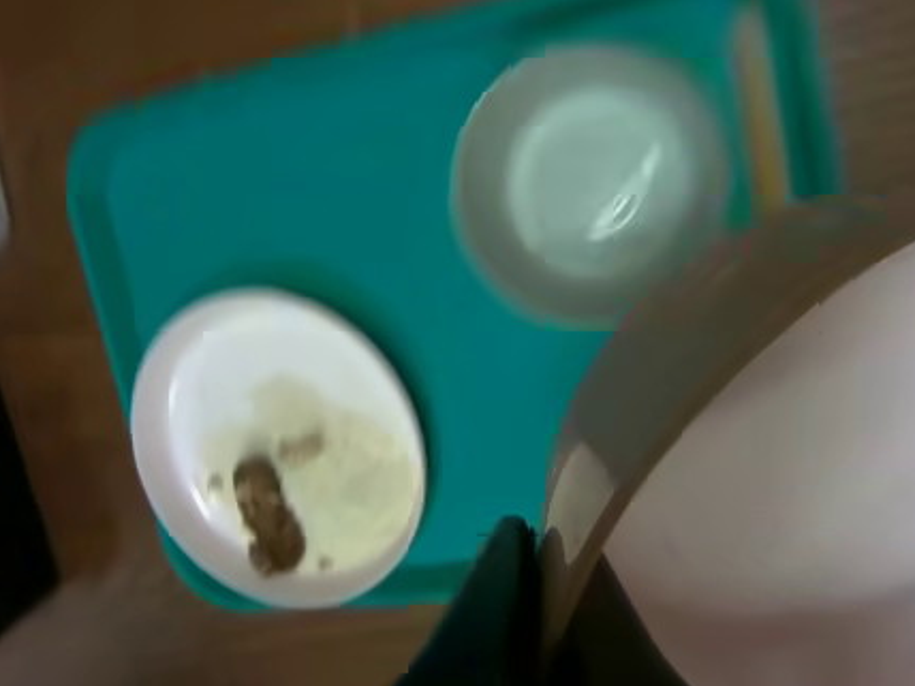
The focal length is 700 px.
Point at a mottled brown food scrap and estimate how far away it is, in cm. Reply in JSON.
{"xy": [268, 516], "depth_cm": 39.7}
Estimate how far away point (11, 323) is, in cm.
44.4
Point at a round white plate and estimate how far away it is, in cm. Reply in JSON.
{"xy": [253, 336], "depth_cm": 39.7}
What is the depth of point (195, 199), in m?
0.396
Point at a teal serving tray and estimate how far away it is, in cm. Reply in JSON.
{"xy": [261, 178], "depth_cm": 38.4}
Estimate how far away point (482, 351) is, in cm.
37.2
